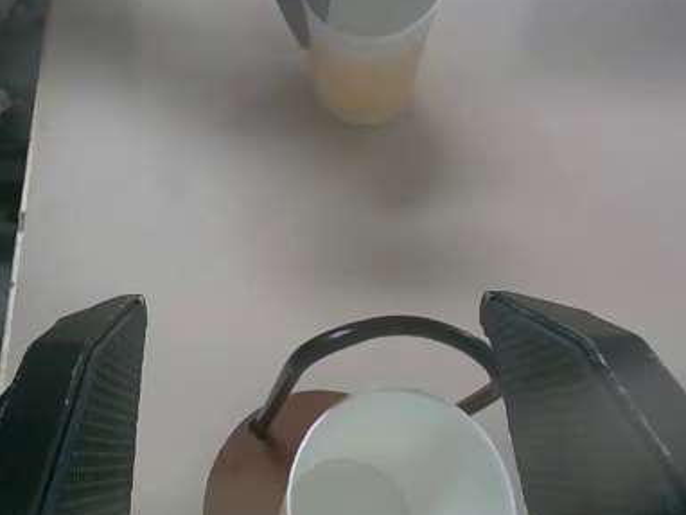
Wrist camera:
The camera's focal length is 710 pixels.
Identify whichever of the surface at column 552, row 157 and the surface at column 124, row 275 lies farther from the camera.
the surface at column 552, row 157
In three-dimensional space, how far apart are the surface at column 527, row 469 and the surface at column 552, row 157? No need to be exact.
33 centimetres
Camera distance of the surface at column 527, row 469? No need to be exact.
9 centimetres
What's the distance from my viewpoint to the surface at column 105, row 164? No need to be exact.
36 centimetres
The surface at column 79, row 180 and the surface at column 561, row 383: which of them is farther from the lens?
the surface at column 79, row 180
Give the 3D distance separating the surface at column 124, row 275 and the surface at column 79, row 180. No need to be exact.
6 centimetres
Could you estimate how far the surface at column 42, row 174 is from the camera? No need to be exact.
35 centimetres
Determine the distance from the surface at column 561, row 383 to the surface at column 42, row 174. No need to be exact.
32 centimetres
